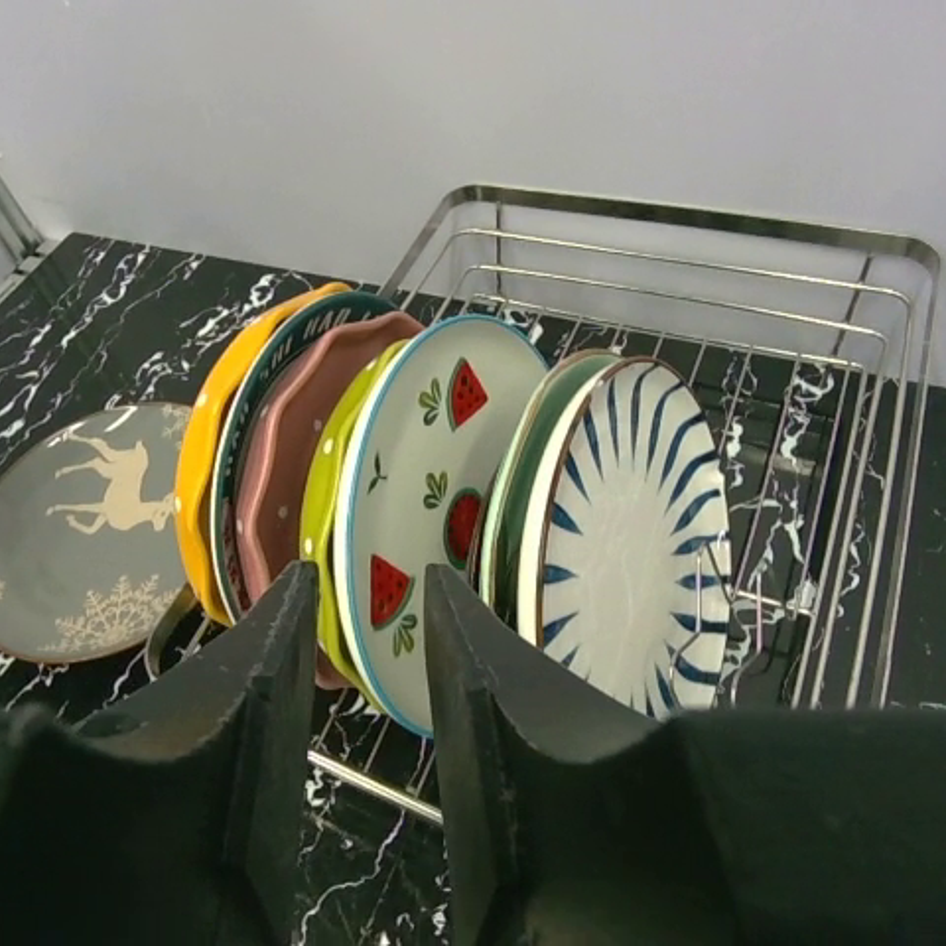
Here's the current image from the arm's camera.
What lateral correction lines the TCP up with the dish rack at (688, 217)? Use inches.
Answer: 7.9 right
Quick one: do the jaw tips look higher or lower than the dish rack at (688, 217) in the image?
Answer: lower
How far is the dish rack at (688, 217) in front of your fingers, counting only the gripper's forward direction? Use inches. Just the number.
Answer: 14.3
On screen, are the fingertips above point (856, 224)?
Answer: no
